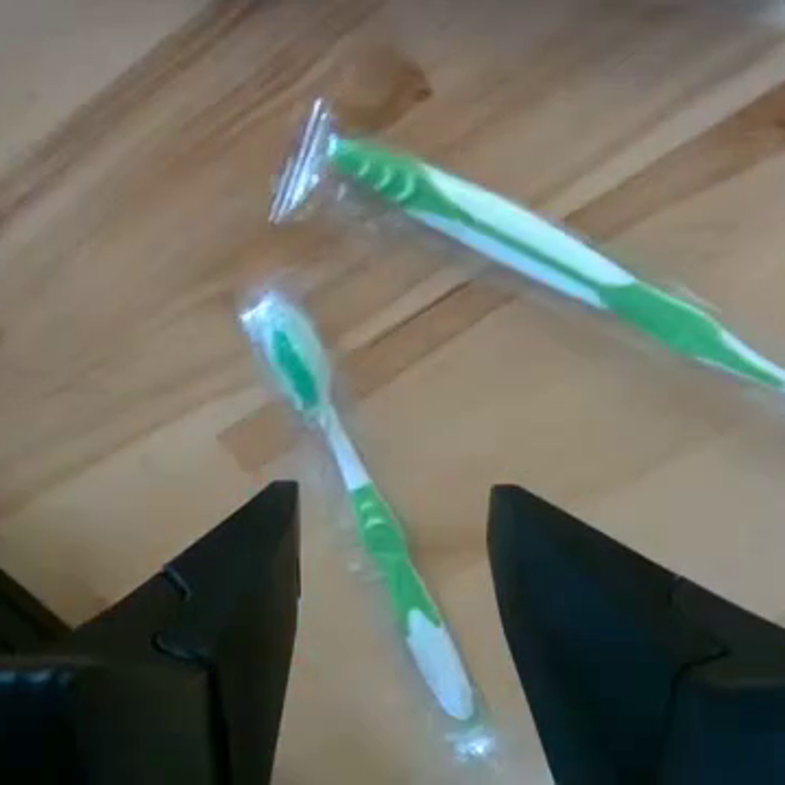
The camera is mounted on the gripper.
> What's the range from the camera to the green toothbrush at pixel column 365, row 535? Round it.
21 cm, roughly.
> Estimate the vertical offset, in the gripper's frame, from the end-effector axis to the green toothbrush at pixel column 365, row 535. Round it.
Move the gripper 6 cm down.
